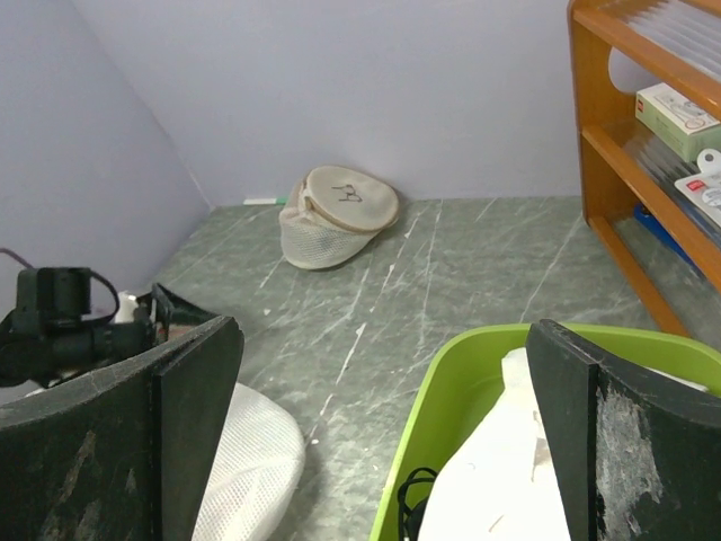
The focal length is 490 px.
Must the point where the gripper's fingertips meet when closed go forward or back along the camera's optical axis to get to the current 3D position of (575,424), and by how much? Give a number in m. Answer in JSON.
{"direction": "back", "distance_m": 0.044}

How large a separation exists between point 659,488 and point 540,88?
650mm

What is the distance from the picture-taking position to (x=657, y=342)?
416mm

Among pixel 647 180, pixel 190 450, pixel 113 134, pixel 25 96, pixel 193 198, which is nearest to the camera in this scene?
pixel 190 450

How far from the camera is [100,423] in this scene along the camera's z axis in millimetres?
85

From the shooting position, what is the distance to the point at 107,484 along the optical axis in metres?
0.087

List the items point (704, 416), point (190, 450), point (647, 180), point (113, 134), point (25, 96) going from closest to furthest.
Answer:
point (704, 416)
point (190, 450)
point (647, 180)
point (25, 96)
point (113, 134)

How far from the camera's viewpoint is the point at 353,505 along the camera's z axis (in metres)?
0.500

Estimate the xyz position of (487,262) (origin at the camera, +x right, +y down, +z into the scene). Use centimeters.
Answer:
(17.9, -1.2, 67.6)

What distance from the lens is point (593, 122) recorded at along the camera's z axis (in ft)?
1.777

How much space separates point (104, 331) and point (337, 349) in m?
0.282

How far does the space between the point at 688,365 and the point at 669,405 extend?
1.351 feet

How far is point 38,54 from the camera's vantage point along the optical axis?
2.681 ft

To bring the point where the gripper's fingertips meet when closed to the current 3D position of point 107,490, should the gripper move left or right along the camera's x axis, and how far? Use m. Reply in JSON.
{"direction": "left", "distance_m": 0.050}

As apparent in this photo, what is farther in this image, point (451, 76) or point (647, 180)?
point (451, 76)

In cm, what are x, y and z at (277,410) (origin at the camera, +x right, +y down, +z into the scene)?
(-9.4, 16.2, 57.4)

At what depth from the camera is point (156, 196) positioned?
100.5cm

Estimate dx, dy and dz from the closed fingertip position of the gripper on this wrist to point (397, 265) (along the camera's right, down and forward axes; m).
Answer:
(0.050, -0.026, 0.590)

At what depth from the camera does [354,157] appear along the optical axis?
2.781 feet

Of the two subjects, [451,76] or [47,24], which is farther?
[47,24]

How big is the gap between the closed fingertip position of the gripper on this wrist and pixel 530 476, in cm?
26.2

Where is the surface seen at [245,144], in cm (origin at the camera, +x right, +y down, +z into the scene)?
(-21.6, -23.7, 94.1)

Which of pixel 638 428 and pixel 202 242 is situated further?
pixel 202 242

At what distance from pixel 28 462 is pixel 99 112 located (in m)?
0.981

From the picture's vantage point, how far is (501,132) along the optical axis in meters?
0.694

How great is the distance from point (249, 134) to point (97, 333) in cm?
46.5

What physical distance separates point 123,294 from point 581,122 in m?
0.640
